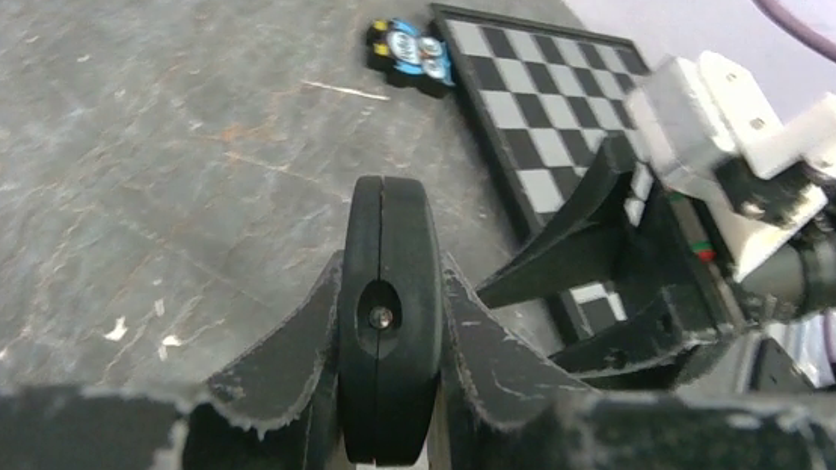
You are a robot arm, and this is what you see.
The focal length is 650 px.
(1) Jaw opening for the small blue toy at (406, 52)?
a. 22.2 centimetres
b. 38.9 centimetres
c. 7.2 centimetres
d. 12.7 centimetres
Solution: c
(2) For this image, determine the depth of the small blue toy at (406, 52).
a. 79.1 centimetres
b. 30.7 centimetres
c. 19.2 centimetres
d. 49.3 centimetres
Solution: d
